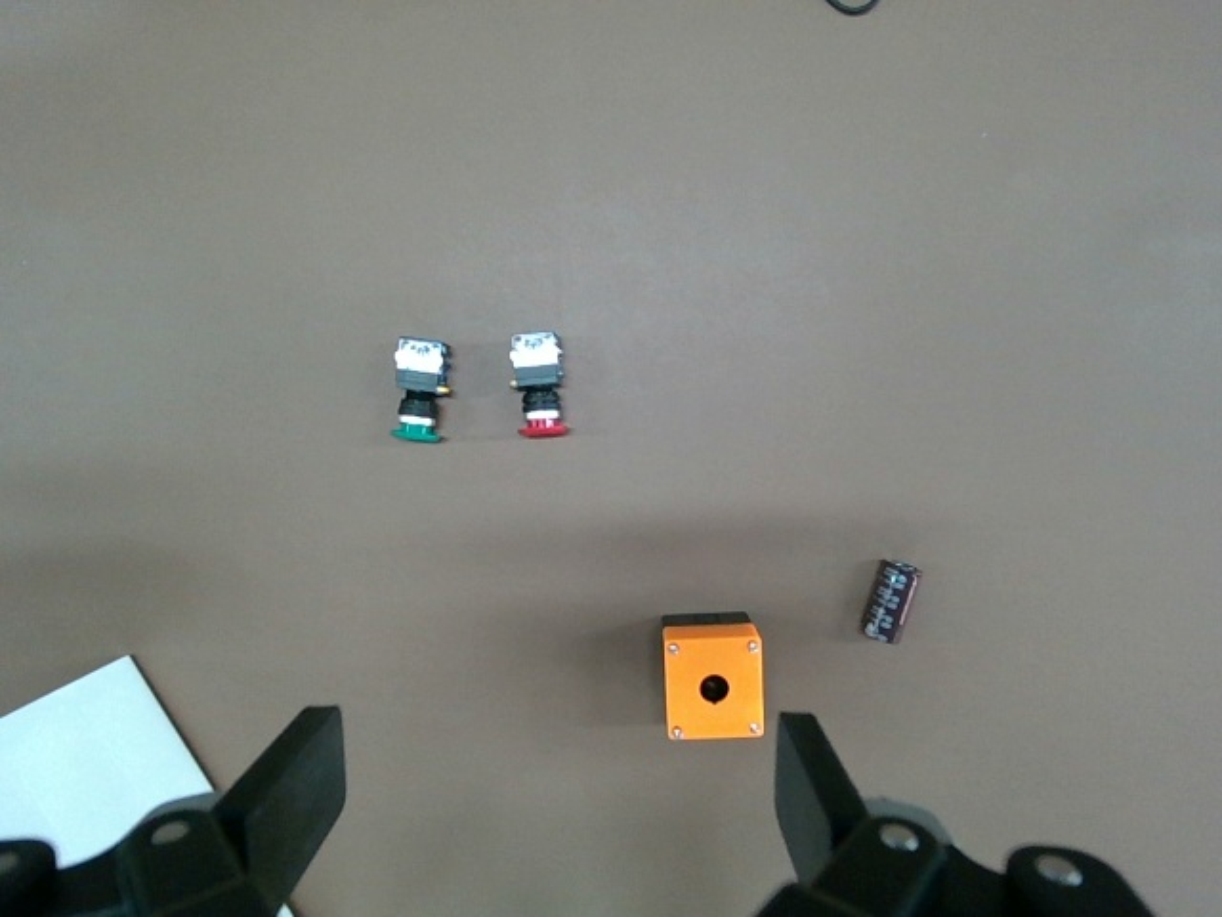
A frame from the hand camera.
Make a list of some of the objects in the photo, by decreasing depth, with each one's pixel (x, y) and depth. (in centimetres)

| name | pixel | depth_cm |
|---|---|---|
| black cylindrical capacitor | [888, 602] | 58.4 |
| orange control box | [713, 661] | 54.9 |

